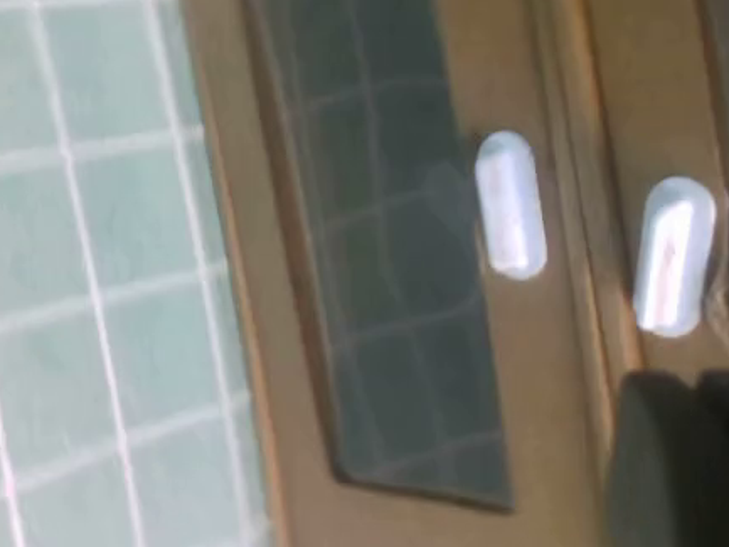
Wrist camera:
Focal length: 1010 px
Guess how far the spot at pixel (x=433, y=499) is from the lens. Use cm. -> 31.9 cm
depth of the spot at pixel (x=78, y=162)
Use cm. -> 31.9 cm
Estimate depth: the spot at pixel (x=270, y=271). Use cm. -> 34.5 cm
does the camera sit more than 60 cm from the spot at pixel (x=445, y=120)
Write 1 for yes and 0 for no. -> 0
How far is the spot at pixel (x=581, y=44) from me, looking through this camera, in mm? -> 249 mm
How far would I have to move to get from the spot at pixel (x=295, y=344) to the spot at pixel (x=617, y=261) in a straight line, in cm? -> 12.7 cm
